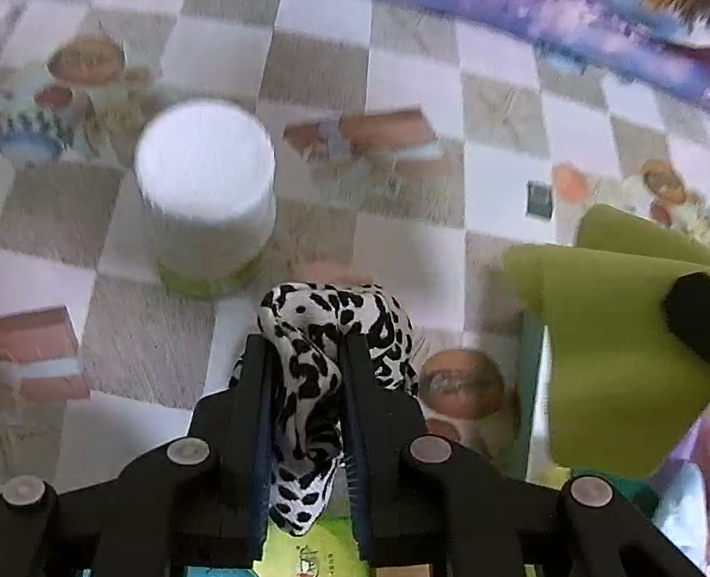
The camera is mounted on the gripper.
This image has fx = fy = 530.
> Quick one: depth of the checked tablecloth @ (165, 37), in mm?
about 299 mm
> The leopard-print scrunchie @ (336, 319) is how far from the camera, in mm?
about 115 mm
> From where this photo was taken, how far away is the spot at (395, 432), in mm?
about 89 mm
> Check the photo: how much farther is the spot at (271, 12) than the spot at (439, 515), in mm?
about 248 mm
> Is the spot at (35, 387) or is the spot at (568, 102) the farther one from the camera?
the spot at (568, 102)
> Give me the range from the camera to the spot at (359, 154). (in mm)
about 306 mm
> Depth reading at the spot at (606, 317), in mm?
about 137 mm
